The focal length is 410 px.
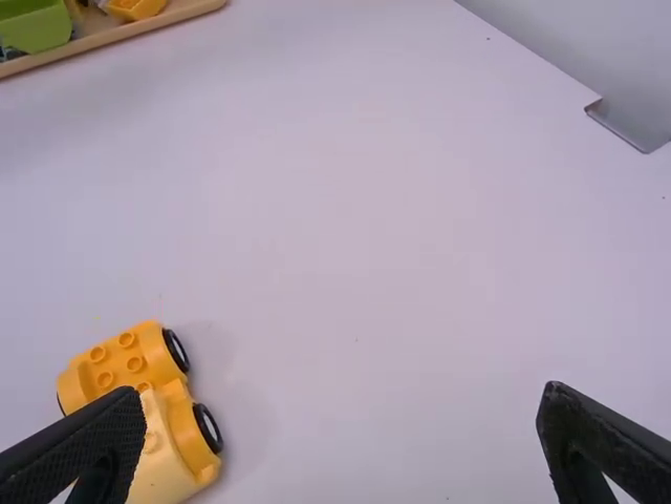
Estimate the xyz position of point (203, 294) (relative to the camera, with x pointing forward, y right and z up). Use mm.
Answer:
(265, -86, -24)

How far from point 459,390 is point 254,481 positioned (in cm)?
12.0

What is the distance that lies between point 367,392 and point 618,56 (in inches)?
14.39

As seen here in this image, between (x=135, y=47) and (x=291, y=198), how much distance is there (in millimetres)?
262

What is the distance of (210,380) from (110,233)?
137mm

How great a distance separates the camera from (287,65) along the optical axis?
392mm

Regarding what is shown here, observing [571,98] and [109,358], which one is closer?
[109,358]

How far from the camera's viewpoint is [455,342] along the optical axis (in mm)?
245

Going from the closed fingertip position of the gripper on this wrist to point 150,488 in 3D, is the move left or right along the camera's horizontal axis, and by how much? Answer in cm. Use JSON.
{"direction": "left", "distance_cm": 8.1}

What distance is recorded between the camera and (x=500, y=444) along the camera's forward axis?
21.6 centimetres

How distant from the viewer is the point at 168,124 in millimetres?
351

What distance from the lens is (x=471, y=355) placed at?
24.1 centimetres

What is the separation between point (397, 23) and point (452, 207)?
246 mm

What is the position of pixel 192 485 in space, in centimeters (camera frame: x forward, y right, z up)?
(18.4, -6.5, -10.3)

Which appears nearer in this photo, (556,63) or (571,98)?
(571,98)

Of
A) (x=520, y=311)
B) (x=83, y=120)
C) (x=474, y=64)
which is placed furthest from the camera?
(x=474, y=64)

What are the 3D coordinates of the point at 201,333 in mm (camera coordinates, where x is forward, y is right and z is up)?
(251, -83, -47)

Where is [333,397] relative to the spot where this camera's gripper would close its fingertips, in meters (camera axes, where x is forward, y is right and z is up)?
(0.135, -0.002, -0.044)

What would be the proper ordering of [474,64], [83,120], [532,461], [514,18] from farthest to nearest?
[514,18], [474,64], [83,120], [532,461]

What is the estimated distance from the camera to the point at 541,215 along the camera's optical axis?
11.56 inches

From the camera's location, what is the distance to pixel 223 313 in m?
0.258

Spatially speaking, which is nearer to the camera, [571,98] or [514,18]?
[571,98]

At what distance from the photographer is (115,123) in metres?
0.353

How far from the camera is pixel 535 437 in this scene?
217mm

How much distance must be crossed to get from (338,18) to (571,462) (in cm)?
46.1

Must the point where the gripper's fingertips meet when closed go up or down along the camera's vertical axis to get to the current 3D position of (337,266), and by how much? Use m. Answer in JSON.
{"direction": "up", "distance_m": 0.029}

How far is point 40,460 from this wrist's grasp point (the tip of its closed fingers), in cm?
5.7
